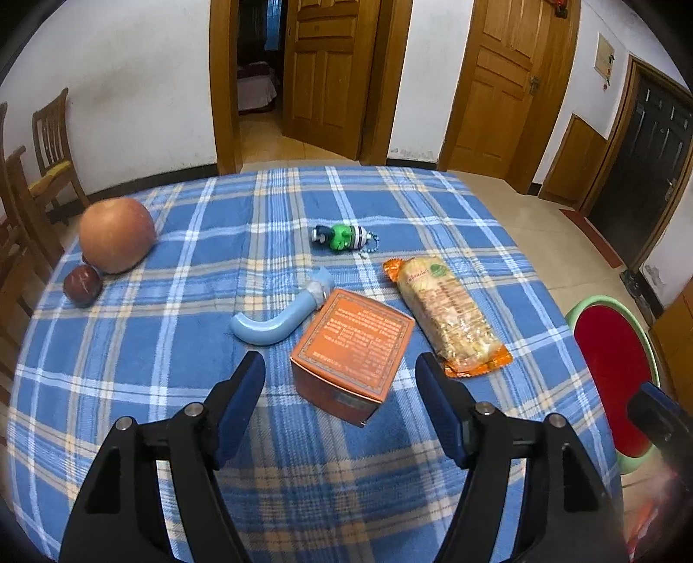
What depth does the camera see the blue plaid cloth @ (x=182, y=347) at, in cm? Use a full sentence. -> Looking through the camera, the blue plaid cloth @ (x=182, y=347) is about 15.0 centimeters away.
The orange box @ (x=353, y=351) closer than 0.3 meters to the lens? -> Yes.
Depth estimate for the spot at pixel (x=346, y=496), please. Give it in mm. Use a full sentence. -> Relative to the camera, the spot at pixel (x=346, y=496) sits at a depth of 105 millimeters.
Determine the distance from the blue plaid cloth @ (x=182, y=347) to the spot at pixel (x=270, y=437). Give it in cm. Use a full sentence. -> In the real scene, the blue plaid cloth @ (x=182, y=347) and the spot at pixel (x=270, y=437) are separated by 8.3 centimeters, point to point.
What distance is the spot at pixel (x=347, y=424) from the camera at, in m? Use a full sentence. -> Looking through the camera, the spot at pixel (x=347, y=424) is about 0.132 meters away.
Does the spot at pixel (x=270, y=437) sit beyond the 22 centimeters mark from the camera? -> No.
